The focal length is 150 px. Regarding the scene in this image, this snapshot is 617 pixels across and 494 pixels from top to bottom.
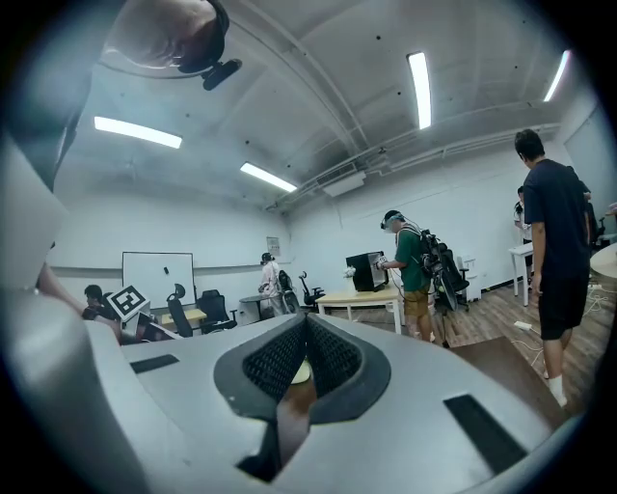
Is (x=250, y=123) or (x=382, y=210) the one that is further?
(x=382, y=210)

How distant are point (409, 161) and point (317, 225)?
2.657m

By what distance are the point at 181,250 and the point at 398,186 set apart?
181.92 inches

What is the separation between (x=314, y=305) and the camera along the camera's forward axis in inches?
146.49

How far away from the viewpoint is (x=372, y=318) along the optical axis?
8.000ft

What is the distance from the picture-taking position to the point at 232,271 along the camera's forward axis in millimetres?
3011

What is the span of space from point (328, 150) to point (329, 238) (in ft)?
6.963

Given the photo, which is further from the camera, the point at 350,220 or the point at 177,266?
the point at 350,220

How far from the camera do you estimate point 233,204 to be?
3.320m

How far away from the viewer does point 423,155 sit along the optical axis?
2032 millimetres

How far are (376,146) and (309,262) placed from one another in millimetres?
3187

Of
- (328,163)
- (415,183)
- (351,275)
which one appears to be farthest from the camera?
(328,163)

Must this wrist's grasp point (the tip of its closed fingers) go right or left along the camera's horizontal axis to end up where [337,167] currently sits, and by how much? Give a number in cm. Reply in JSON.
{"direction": "right", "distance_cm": 60.4}

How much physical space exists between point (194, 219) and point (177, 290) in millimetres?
1847

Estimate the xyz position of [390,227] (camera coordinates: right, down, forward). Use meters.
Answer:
(0.934, -0.194, 1.504)

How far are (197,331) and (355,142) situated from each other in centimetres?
469.2

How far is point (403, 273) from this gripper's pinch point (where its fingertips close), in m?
1.595

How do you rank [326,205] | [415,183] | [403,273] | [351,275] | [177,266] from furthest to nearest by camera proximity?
[326,205]
[415,183]
[177,266]
[351,275]
[403,273]

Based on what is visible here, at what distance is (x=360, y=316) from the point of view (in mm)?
2698

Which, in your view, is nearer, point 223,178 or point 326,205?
point 223,178

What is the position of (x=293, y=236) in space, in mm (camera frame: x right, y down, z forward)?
(-445, -235, 4502)

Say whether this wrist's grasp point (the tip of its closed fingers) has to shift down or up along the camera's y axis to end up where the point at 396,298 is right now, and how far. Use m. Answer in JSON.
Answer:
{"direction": "down", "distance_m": 0.487}

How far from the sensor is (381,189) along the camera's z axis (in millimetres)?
3025

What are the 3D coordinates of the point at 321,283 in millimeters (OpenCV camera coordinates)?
(368, 1045, 3838)

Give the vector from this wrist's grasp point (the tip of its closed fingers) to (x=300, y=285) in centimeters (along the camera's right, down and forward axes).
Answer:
(-21.6, 115.4, 411.5)

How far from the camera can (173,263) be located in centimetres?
197.3

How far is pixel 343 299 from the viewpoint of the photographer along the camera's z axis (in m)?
1.610
